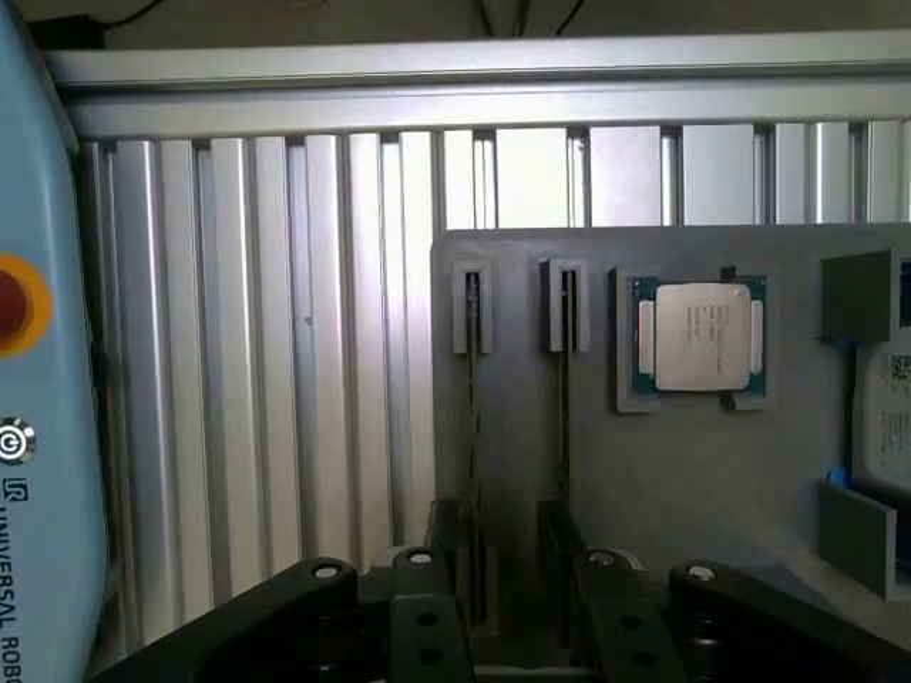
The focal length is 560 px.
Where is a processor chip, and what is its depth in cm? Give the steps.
Location: (703, 319)
Endpoints: (703, 283), (703, 390)
Size in pixels = 390 - 283 = 107 px
Real size: about 4.2 cm
Depth = focal length * real size / size in pixels = 560 * 4.2 / 107 = 22.0 cm
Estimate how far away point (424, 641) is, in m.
0.08
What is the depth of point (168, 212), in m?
0.24
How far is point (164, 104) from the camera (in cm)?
24.3
